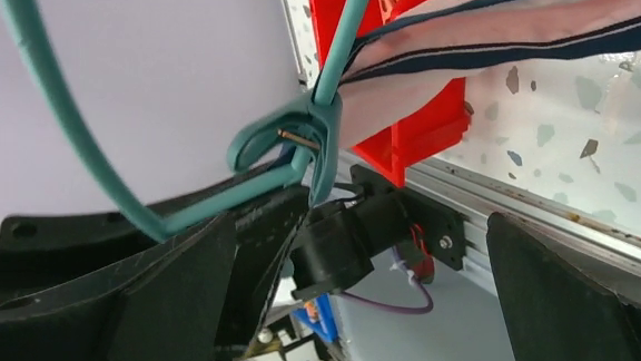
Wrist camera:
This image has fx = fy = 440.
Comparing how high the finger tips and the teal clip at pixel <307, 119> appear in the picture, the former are lower.
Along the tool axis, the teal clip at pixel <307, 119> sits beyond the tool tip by 32 mm.
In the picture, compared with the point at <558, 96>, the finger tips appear lower.
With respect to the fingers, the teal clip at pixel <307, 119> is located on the left.
